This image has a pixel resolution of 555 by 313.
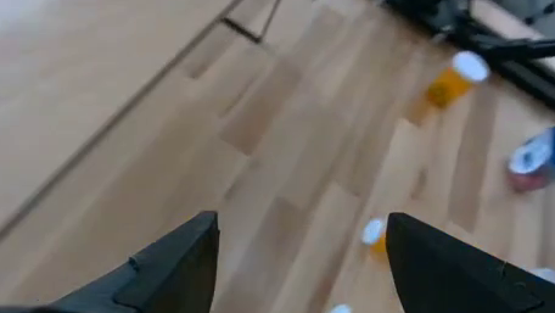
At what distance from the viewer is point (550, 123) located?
24.09 inches

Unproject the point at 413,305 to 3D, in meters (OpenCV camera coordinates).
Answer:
(0.032, 0.035, 0.091)

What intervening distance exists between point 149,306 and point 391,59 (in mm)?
555

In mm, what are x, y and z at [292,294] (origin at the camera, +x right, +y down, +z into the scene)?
(14, 125, 354)

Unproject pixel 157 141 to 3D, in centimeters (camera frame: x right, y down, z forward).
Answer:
(-11.6, -1.4, 38.0)

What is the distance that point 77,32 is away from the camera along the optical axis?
23.2 cm

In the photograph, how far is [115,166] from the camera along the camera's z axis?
0.355 metres

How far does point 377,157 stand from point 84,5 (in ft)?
1.103

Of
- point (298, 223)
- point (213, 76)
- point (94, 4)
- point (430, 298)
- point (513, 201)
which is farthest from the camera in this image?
point (513, 201)

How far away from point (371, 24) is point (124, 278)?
581mm

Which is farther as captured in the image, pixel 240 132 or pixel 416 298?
pixel 240 132

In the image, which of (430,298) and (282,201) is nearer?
(430,298)

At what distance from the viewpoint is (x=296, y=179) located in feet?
1.351

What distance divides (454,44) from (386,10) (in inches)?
4.78

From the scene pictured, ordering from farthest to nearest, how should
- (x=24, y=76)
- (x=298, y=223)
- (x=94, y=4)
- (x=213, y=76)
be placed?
(x=213, y=76), (x=298, y=223), (x=94, y=4), (x=24, y=76)

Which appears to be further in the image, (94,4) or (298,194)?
(298,194)

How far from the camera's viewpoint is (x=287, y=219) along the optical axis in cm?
38.6

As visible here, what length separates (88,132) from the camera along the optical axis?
206mm

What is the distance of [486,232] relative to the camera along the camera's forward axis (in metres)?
0.462

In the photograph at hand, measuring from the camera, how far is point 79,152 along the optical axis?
0.203m

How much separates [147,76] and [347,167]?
26.5 centimetres

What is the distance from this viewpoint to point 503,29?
684 mm

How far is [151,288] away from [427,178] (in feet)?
1.494
